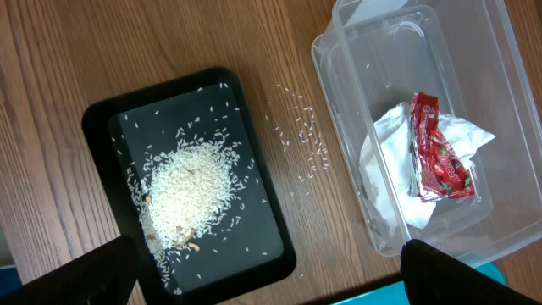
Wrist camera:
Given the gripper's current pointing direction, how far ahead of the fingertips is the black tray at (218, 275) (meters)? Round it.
That'd be 0.19m.
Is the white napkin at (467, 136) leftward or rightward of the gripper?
Right, no doubt.
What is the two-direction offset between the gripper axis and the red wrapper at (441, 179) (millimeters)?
It's 206mm right and 102mm down in the gripper's frame.
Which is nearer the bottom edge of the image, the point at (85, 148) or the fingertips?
The fingertips are nearer the bottom of the image than the point at (85, 148).
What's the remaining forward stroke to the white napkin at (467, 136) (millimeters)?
Something like 248mm.
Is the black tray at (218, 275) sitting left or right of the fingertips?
From what I can see, left.
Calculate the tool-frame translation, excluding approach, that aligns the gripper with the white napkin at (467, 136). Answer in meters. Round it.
Move 0.25m right and 0.06m down.
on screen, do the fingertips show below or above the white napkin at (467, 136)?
In the photo, the fingertips are below the white napkin at (467, 136).
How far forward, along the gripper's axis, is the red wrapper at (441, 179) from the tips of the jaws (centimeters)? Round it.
About 21cm.
